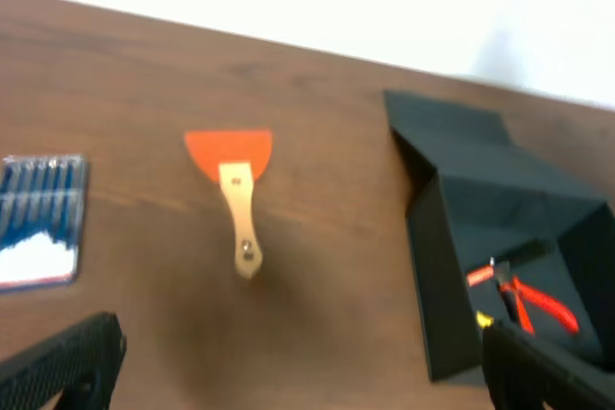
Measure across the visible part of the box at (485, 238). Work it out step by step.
True size ≈ 20.9 cm
Opposite edges: (410, 251), (614, 218)
Apparent size = √((614 − 410)² + (251 − 218)²) = 207 px
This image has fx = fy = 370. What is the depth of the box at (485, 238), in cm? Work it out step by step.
Depth = focal length × true size ÷ apparent size = 370 × 20.9 ÷ 207 = 37.4 cm
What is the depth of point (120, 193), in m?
0.374
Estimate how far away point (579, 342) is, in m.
0.369
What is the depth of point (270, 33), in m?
0.570
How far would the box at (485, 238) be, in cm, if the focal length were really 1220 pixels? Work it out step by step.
Depth = focal length × true size ÷ apparent size = 1220 × 20.9 ÷ 207 = 123.2 cm
